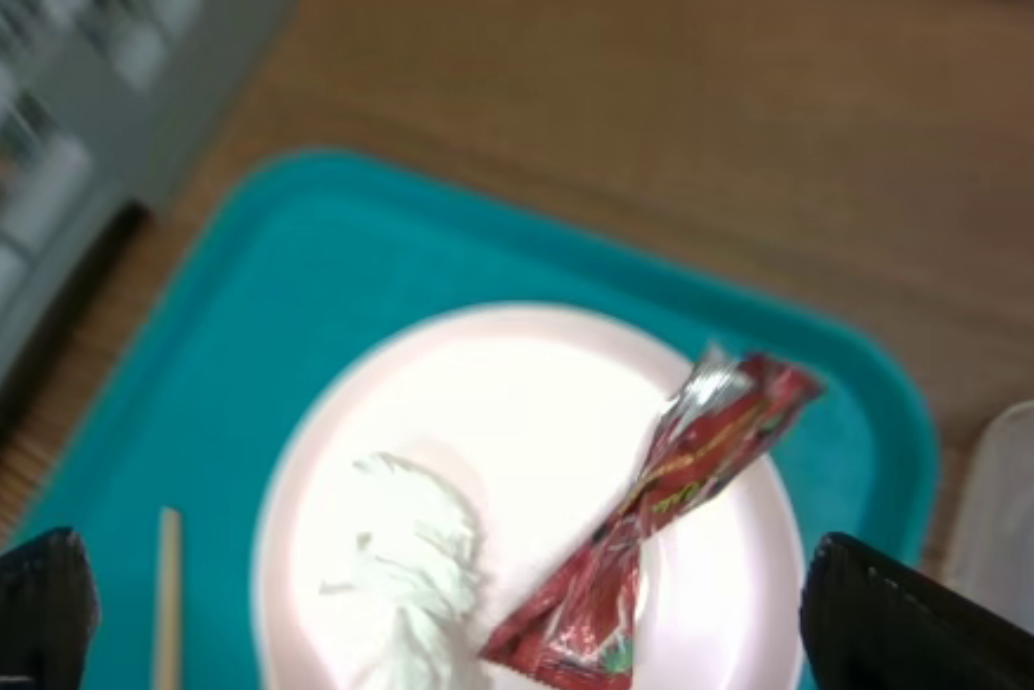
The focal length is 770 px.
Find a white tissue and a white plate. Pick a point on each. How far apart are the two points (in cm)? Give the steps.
White tissue: pixel (411, 568), depth ≈ 27.7 cm
White plate: pixel (511, 393), depth ≈ 29.8 cm
Gap across the image ≈ 7.1 cm
Depth gap = 29.8 − 27.7 = 2.1 cm
Straight-line distance = √(gap across the image² + depth gap²) = √(7.1² + 2.1²) = 7.4 cm
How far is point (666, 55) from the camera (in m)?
0.359
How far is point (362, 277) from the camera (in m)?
0.333
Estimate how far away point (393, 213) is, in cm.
34.3
